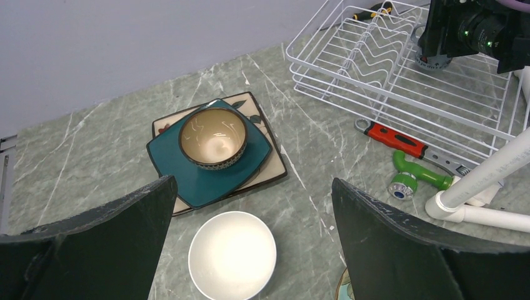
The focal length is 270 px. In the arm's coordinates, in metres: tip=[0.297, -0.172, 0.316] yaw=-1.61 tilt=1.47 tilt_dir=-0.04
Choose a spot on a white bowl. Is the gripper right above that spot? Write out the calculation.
White bowl: pixel (232, 248)
Spot straight below the gripper: (268, 268)
Offset right in the image: about -0.053 m
Offset up in the image: about 0.033 m
Image right, in the arm's axes = (cos(yaw), sin(yaw)) = (cos(-1.61), sin(-1.61)) = (-0.039, -0.999)
Image up, in the arm's axes = (-sin(yaw), cos(yaw)) = (0.999, -0.039)
Move = offset right * image right + offset up * image up = -0.053 * (-0.039, -0.999) + 0.033 * (0.999, -0.039) = (0.035, 0.052) m
Target = tip + move = (0.297, -0.172) + (0.035, 0.052) = (0.332, -0.120) m
Distance to move = sqrt(0.035^2 + 0.052^2) = 0.063 m
Lined up (within 0.02 m)? 0.063 >= 0.02, so no
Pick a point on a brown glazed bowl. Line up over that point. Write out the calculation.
Brown glazed bowl: pixel (212, 137)
Spot straight below the gripper: (268, 268)
Offset right in the image: about -0.098 m
Offset up in the image: about 0.218 m
Image right, in the arm's axes = (cos(yaw), sin(yaw)) = (cos(-1.61), sin(-1.61)) = (-0.039, -0.999)
Image up, in the arm's axes = (-sin(yaw), cos(yaw)) = (0.999, -0.039)
Move = offset right * image right + offset up * image up = -0.098 * (-0.039, -0.999) + 0.218 * (0.999, -0.039) = (0.222, 0.089) m
Target = tip + move = (0.297, -0.172) + (0.222, 0.089) = (0.519, -0.083) m
Distance to move = sqrt(0.222^2 + 0.089^2) = 0.239 m
Lined up before the move (within 0.02 m)? 0.239 >= 0.02, so no
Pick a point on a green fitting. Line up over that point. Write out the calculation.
Green fitting: pixel (407, 167)
Spot straight below the gripper: (268, 268)
Offset right in the image: about 0.235 m
Offset up in the image: about 0.161 m
Image right, in the arm's axes = (cos(yaw), sin(yaw)) = (cos(-1.61), sin(-1.61)) = (-0.039, -0.999)
Image up, in the arm's axes = (-sin(yaw), cos(yaw)) = (0.999, -0.039)
Move = offset right * image right + offset up * image up = 0.235 * (-0.039, -0.999) + 0.161 * (0.999, -0.039) = (0.152, -0.241) m
Target = tip + move = (0.297, -0.172) + (0.152, -0.241) = (0.449, -0.413) m
Distance to move = sqrt(0.152^2 + (-0.241)^2) = 0.285 m
Lined up before the move (within 0.02 m)? 0.285 >= 0.02, so no
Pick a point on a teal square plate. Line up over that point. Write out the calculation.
Teal square plate: pixel (205, 184)
Spot straight below the gripper: (268, 268)
Offset right in the image: about -0.104 m
Offset up in the image: about 0.133 m
Image right, in the arm's axes = (cos(yaw), sin(yaw)) = (cos(-1.61), sin(-1.61)) = (-0.039, -0.999)
Image up, in the arm's axes = (-sin(yaw), cos(yaw)) = (0.999, -0.039)
Move = offset right * image right + offset up * image up = -0.104 * (-0.039, -0.999) + 0.133 * (0.999, -0.039) = (0.137, 0.099) m
Target = tip + move = (0.297, -0.172) + (0.137, 0.099) = (0.434, -0.073) m
Distance to move = sqrt(0.137^2 + 0.099^2) = 0.169 m
Lined up before the move (within 0.02 m)? 0.169 >= 0.02, so no
